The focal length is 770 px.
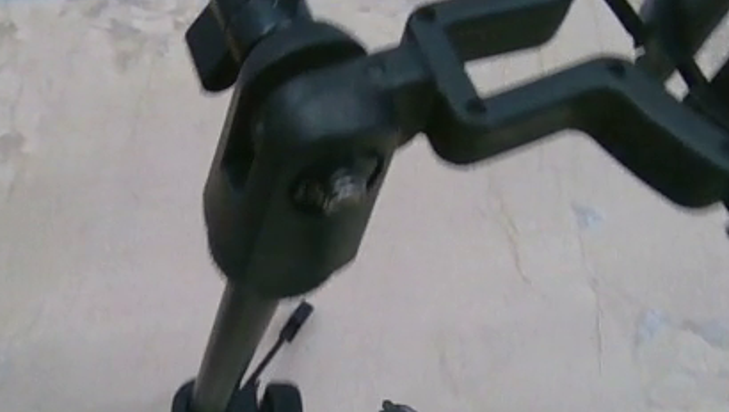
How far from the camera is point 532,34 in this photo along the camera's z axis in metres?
0.102

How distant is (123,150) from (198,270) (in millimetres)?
83

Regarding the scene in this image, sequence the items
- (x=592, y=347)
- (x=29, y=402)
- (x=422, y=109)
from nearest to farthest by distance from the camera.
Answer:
(x=422, y=109) → (x=29, y=402) → (x=592, y=347)

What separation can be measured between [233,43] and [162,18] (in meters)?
0.398

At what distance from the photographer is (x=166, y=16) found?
1.531ft

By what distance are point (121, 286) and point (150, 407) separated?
6.5 centimetres

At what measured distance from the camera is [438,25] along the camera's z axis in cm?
9.2

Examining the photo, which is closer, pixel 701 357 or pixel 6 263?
pixel 6 263

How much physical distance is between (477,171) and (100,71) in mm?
226

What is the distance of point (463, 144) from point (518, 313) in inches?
13.82

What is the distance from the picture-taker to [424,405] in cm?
38.4

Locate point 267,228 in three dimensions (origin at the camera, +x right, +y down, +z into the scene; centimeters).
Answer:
(-1.2, 0.3, 9.5)

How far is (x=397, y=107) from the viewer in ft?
0.286

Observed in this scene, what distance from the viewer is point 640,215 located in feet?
1.587

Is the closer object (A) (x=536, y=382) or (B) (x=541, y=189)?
(A) (x=536, y=382)

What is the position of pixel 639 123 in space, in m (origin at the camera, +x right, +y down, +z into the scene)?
(0.030, -0.009, 0.094)

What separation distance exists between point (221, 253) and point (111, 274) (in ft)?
0.952

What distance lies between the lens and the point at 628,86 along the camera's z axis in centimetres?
9.4

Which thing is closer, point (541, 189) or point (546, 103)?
point (546, 103)

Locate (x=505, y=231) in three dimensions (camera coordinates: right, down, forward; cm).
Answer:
(7.7, 1.6, 45.1)

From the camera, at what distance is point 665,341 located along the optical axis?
0.443 meters

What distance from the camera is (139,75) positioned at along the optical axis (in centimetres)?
43.9

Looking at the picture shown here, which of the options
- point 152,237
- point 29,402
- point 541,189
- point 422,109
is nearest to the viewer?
point 422,109
